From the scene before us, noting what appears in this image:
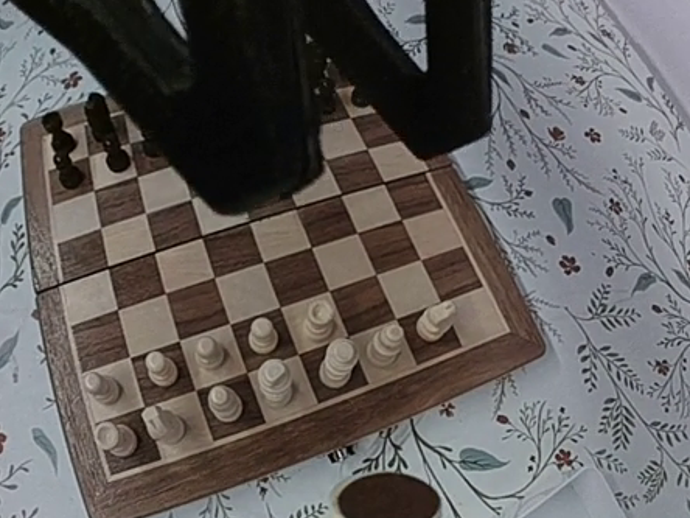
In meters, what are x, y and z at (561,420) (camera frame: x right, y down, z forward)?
(0.142, 0.106, 0.317)

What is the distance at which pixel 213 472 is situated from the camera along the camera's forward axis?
10.24 inches

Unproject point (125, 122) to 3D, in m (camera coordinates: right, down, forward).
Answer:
(-0.157, -0.097, 0.348)

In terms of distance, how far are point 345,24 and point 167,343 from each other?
233mm

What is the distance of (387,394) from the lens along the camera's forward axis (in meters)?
0.29

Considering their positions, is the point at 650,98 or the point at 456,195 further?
the point at 650,98

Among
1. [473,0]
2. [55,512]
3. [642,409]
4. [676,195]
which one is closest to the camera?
[473,0]

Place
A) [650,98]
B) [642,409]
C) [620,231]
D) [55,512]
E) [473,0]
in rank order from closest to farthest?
[473,0] → [55,512] → [642,409] → [620,231] → [650,98]

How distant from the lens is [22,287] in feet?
1.03

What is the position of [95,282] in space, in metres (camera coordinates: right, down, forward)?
(-0.150, 0.013, 0.295)

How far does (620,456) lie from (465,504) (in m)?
0.12

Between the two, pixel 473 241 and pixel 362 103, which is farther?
pixel 362 103

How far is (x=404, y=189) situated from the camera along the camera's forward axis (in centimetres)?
34.7

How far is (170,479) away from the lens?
25.5 centimetres

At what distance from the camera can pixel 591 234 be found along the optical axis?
15.09 inches

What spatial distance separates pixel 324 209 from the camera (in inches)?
13.12

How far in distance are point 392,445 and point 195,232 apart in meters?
0.17

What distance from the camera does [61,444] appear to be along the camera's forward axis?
10.84 inches

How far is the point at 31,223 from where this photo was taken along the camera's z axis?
30.6 cm

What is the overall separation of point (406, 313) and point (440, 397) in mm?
54

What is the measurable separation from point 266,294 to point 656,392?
284 millimetres

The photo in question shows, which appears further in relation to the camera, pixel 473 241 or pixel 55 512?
pixel 473 241

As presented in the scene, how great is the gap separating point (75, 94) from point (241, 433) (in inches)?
11.96
